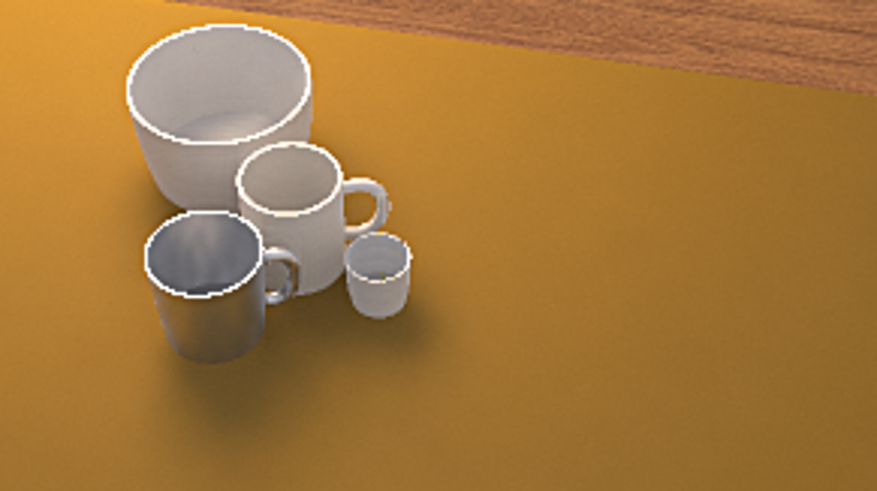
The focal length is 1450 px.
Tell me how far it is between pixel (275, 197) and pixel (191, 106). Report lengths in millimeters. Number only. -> 160
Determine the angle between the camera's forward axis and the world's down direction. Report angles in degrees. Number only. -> 44
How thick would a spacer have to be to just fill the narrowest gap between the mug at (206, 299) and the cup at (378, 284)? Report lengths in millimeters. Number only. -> 34
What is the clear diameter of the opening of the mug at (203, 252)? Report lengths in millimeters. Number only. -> 85
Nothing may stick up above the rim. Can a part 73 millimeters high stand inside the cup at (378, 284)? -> Nope
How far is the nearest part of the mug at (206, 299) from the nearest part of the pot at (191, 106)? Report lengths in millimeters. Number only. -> 66
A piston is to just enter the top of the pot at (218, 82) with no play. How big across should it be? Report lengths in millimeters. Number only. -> 145
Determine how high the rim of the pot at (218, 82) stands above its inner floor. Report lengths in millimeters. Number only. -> 87
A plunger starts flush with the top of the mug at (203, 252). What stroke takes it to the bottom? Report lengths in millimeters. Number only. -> 75
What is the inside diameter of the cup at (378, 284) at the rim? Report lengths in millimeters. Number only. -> 48
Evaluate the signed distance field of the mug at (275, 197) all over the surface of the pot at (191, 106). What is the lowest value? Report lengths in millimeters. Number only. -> 15
